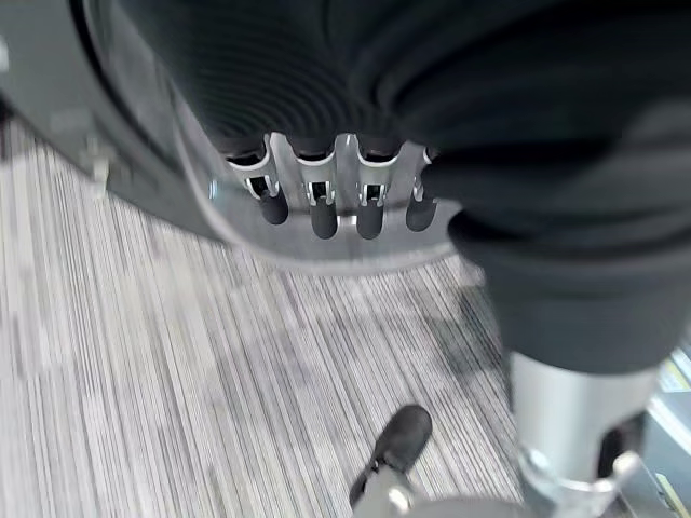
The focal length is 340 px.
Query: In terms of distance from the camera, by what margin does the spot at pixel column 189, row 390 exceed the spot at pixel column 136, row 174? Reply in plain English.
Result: The spot at pixel column 189, row 390 is farther by 0.328m.
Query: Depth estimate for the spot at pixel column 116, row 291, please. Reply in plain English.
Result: The camera is 0.625m from the spot at pixel column 116, row 291.
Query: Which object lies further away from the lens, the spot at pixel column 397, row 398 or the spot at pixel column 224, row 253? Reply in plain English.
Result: The spot at pixel column 224, row 253 is farther.
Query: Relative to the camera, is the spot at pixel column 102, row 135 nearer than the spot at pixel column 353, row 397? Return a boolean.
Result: True
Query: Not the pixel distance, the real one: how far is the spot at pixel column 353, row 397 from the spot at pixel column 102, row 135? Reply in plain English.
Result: 0.466m
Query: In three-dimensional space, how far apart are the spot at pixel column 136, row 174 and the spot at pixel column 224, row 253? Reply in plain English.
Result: Roughly 0.409m.
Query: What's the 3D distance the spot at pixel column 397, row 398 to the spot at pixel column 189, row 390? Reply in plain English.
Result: They're about 0.348m apart.
